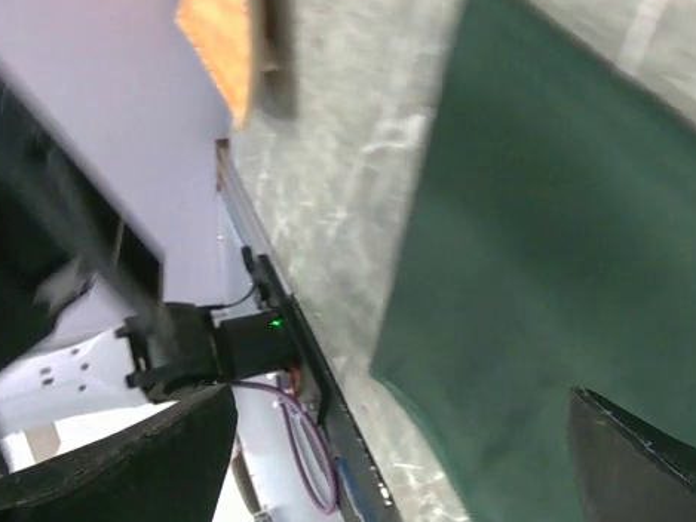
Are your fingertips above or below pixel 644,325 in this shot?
Below.
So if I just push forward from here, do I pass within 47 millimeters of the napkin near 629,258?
No.
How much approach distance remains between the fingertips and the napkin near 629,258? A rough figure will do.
Around 64 millimeters.
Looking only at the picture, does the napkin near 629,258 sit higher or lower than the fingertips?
Higher.
